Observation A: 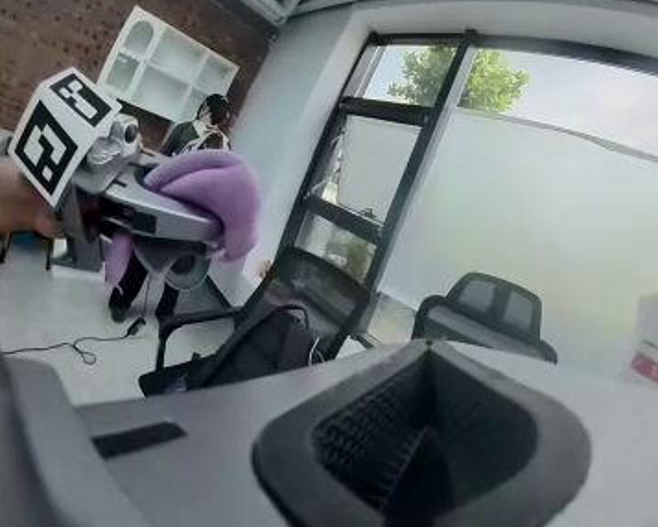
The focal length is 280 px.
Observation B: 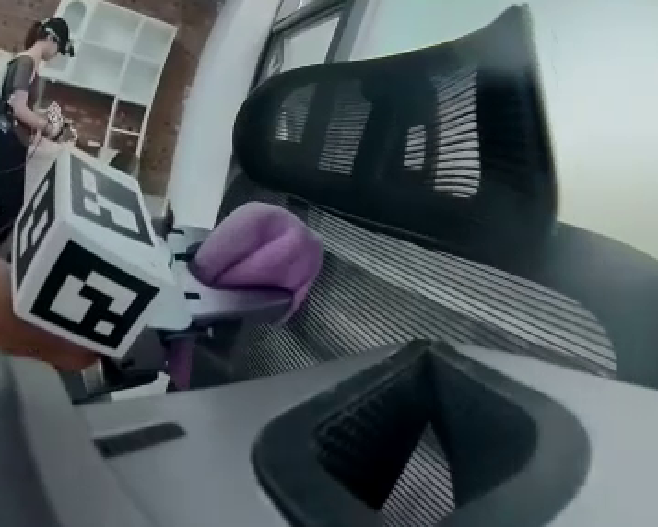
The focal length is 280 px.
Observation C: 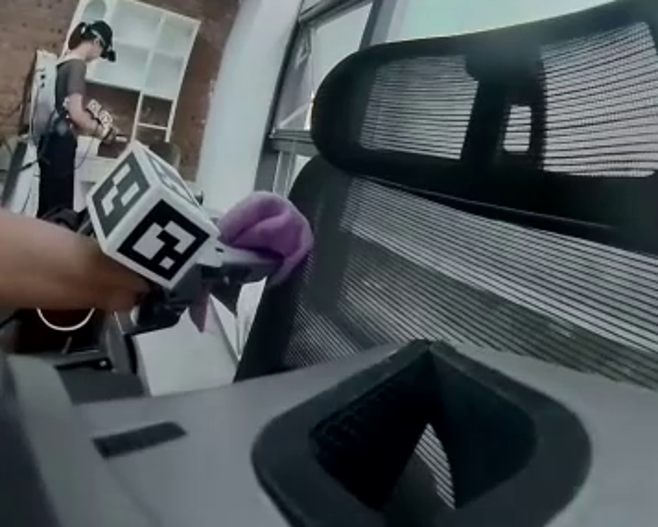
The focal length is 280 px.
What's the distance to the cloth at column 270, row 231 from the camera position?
33.1 cm
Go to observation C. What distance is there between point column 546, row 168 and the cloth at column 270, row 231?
28.6 cm
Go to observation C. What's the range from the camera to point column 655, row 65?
5.9 cm
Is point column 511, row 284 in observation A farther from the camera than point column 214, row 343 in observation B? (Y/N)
Y
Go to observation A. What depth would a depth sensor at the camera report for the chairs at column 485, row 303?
89.6 cm
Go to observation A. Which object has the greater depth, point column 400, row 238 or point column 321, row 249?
point column 321, row 249
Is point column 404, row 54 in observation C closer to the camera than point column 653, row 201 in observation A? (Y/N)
Y
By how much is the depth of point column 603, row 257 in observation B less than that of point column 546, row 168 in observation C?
4.9 cm
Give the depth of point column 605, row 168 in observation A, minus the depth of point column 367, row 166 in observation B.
60.9 cm
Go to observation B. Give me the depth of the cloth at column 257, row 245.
24.0 cm
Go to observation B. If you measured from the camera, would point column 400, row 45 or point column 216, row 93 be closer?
point column 400, row 45
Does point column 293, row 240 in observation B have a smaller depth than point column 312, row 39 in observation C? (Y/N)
Y
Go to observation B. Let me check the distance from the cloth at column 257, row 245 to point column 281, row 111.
18.0 cm
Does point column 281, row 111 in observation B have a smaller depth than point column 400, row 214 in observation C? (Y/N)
N
